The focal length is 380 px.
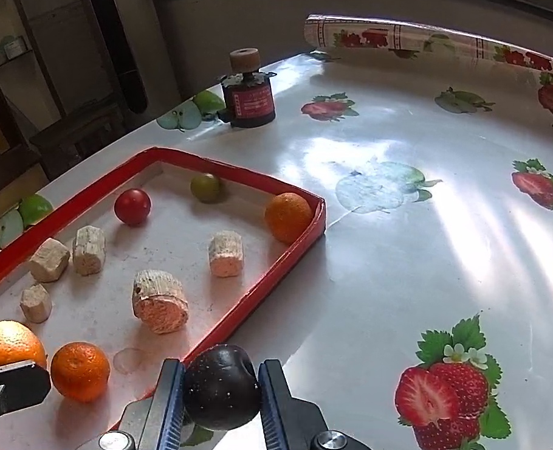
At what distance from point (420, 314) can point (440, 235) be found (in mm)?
80

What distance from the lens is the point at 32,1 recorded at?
4.505ft

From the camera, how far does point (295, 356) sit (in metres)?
0.210

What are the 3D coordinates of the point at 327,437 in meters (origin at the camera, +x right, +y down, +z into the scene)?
(0.014, 0.049, 0.077)

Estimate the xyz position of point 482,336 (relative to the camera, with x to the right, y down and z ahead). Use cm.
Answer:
(13.4, 6.5, 20.5)

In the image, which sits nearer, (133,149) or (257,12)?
(133,149)

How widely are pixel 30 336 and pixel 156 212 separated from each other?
203mm

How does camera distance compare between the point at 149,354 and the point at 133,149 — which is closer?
the point at 149,354

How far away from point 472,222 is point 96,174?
1.233 ft

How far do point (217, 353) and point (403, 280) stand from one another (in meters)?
0.171

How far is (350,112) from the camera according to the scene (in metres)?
0.449

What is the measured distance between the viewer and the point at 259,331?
0.225m

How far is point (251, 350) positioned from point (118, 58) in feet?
6.360

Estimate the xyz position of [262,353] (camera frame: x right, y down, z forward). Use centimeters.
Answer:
(-0.7, 7.6, 21.3)

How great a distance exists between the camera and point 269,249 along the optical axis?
0.903 feet

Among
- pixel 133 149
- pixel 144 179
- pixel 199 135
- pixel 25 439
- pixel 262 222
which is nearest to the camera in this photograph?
pixel 25 439

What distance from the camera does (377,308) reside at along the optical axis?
0.757 ft

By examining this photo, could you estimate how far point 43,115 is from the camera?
5.658 feet

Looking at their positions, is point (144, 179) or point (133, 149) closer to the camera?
point (144, 179)

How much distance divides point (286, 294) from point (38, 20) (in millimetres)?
2051

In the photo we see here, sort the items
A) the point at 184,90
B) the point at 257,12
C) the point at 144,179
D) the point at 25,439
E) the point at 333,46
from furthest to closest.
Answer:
the point at 184,90 → the point at 257,12 → the point at 333,46 → the point at 144,179 → the point at 25,439

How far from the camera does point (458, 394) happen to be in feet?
0.588

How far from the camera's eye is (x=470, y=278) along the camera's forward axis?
0.240 metres
